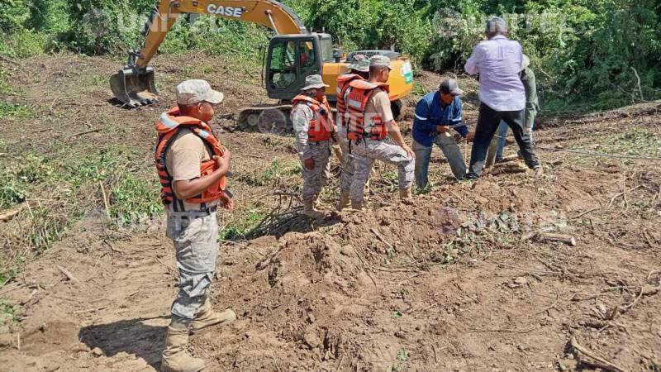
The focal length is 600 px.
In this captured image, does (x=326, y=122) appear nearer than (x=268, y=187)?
Yes

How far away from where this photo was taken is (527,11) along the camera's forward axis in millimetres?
17812

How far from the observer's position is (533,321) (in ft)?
13.7

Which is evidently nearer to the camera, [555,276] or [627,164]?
[555,276]

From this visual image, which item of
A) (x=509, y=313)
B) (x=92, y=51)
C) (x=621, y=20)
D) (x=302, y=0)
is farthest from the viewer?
(x=302, y=0)

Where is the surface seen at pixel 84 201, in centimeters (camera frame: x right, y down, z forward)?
(-323, 20, 793)

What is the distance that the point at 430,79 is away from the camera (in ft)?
57.0

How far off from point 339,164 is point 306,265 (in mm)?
3851

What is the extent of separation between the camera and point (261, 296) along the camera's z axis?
204 inches

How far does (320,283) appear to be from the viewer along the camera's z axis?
16.2 feet

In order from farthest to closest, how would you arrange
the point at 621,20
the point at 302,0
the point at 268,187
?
the point at 302,0
the point at 621,20
the point at 268,187

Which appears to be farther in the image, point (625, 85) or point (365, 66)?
point (625, 85)

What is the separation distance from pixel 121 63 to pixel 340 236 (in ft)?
53.3

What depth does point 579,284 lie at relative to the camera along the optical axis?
452cm

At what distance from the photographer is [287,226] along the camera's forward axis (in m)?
7.59

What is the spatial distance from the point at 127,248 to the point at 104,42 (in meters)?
15.7

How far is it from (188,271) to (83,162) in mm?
5803

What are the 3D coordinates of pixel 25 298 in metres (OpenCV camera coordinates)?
(-2.99, 1.11, 5.92)

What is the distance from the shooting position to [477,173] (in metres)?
7.04

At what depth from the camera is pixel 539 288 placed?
4.53 metres

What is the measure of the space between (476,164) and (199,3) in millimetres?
8777

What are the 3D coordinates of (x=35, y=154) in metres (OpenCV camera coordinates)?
(-4.99, -0.54, 10.21)

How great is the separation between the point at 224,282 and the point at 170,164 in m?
1.92
